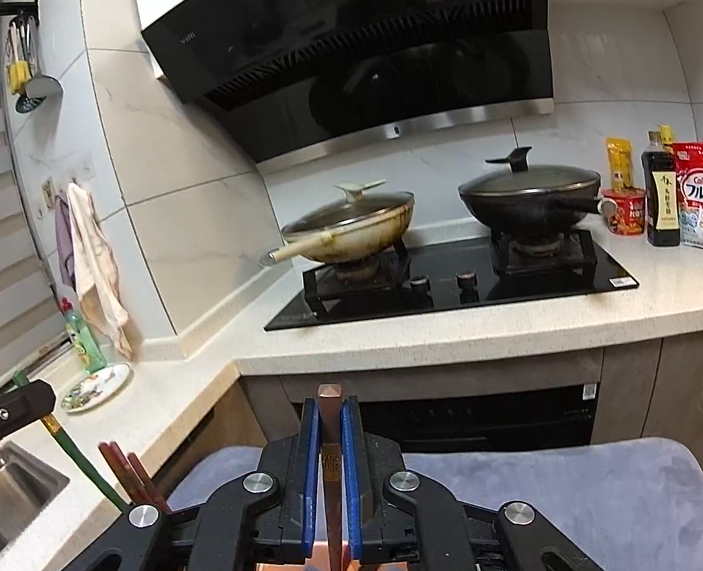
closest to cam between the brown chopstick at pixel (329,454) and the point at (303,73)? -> The brown chopstick at pixel (329,454)
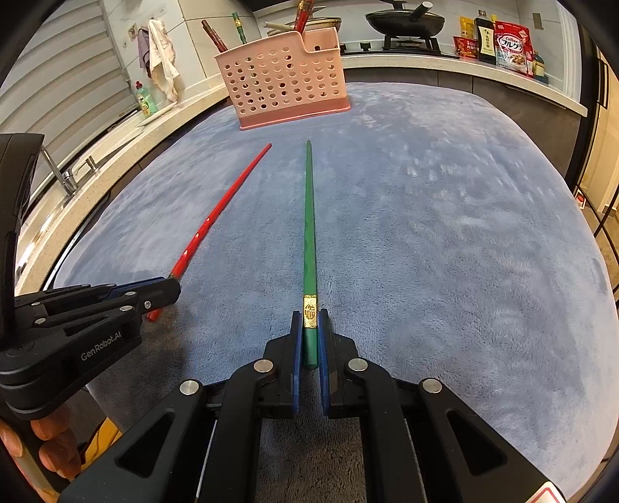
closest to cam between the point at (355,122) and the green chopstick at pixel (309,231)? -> The green chopstick at pixel (309,231)
